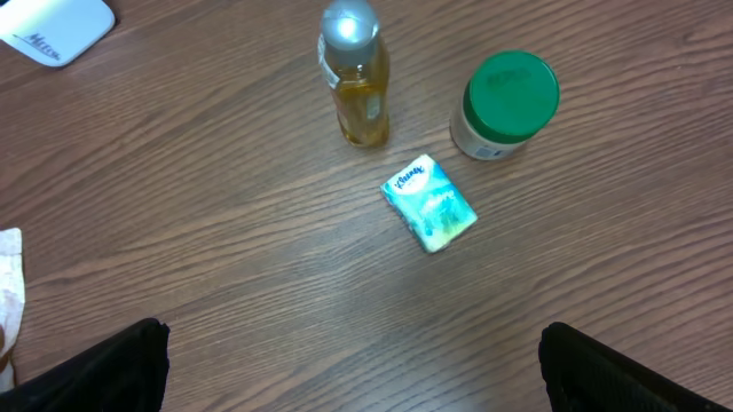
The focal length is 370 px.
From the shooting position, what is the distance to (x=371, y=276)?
0.344m

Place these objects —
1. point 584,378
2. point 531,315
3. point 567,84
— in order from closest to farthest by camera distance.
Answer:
point 584,378 → point 531,315 → point 567,84

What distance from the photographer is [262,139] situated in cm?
36.4

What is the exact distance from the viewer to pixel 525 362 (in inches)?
12.89

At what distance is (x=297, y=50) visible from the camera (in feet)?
1.220

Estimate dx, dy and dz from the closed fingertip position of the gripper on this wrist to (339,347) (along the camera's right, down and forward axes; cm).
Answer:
(-2.2, 9.5, 24.3)

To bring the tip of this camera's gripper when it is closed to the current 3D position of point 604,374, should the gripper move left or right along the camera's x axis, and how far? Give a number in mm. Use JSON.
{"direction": "right", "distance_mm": 47}

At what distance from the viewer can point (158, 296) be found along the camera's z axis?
352mm

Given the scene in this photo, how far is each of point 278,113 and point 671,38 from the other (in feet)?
1.262

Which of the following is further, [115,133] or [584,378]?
[115,133]

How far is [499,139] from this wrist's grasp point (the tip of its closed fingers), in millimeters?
227

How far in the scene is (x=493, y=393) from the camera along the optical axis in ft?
1.070

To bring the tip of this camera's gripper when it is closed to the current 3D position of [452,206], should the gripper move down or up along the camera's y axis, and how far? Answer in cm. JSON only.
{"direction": "up", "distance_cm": 3.3}

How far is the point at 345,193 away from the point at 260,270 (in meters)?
0.108

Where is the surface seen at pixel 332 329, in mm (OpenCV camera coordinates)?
(-28, 114, 340)

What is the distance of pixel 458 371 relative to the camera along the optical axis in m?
0.330

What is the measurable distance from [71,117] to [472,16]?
41.9 cm

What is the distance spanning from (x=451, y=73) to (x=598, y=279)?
0.766ft

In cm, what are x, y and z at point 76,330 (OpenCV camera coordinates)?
(-27.6, 12.0, 35.3)

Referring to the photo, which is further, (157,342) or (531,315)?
(531,315)

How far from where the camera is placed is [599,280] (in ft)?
1.088

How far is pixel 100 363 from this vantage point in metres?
0.071

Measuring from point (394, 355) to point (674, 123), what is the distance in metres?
0.337

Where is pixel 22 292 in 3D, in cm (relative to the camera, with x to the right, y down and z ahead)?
(-33.2, 8.5, 35.8)

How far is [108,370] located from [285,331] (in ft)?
0.929

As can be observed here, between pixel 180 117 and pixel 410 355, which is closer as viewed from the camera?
pixel 410 355

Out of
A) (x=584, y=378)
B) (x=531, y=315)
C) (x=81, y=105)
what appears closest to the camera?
(x=584, y=378)
